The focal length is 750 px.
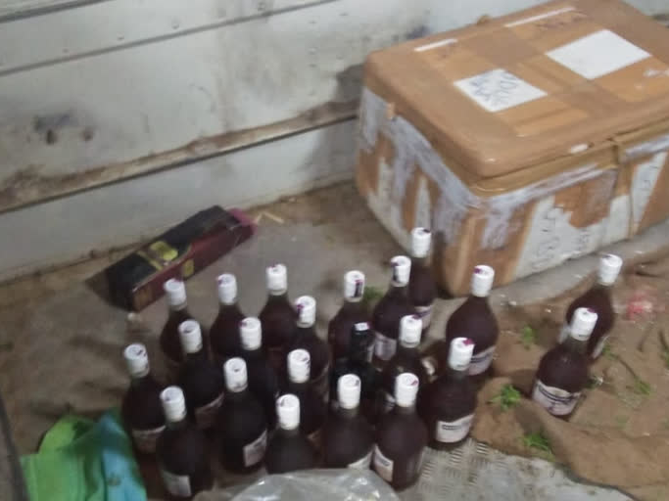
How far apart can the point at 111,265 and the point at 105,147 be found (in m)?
0.24

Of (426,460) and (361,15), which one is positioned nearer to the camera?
(426,460)

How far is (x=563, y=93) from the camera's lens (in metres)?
1.36

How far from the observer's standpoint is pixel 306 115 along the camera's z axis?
1609mm

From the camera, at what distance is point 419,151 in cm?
138

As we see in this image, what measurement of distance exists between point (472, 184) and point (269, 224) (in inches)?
21.7

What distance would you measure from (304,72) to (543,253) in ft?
1.97

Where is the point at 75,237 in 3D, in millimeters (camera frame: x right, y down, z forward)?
(-533, -27, 1538)

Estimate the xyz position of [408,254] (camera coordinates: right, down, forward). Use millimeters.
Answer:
(156, 9, 1575)

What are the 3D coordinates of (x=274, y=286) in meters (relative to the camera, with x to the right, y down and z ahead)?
(-0.09, 0.06, 1.19)

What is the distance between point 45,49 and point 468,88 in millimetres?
743

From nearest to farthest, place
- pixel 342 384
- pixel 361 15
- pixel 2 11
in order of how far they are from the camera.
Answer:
pixel 342 384 → pixel 2 11 → pixel 361 15

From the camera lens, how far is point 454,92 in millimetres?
1363

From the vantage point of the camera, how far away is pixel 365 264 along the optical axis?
1565mm

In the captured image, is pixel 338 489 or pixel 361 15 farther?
pixel 361 15

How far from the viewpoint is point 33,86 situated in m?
1.30

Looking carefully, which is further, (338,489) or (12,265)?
(12,265)

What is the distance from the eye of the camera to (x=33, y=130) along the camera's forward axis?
4.46 ft

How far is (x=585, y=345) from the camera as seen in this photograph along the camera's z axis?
3.86ft

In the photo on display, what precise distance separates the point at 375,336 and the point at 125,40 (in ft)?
2.22

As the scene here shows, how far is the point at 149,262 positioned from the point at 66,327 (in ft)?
0.66

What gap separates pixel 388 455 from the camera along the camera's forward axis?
1.12 metres

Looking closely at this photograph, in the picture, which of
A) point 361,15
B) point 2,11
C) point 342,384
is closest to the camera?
point 342,384
